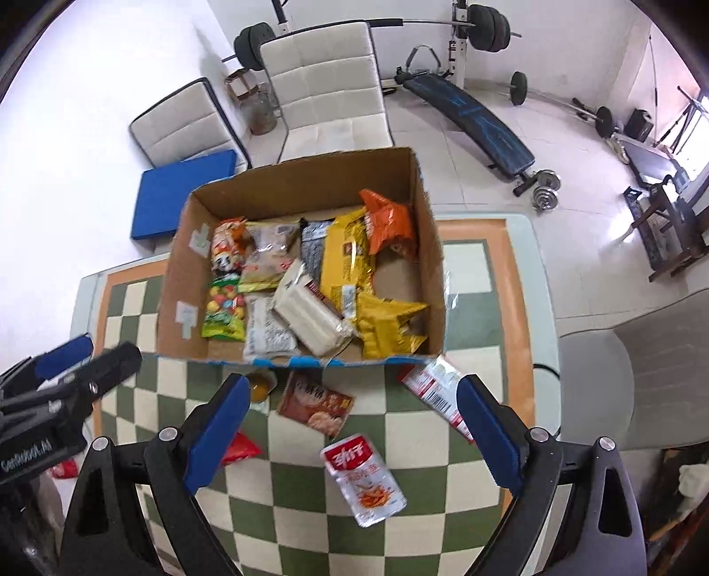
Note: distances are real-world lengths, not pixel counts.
I want to know how far the spot at <198, 456> is from the spot at <154, 126>.
approx 112.9 cm
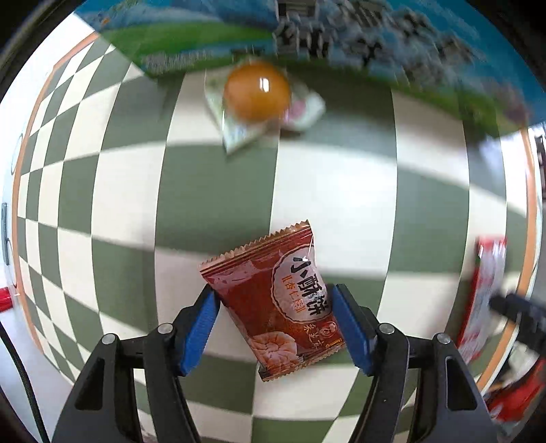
I want to know how far the spot at <309, 295> is from the spot at <418, 314>.
approx 10.7 cm
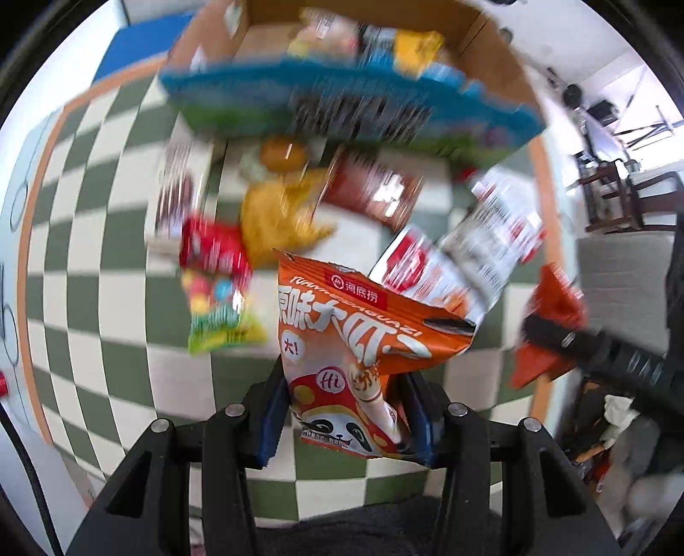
I want to know how far the spot at <467, 274> is from the spot at <428, 269>.
approx 4.4 cm
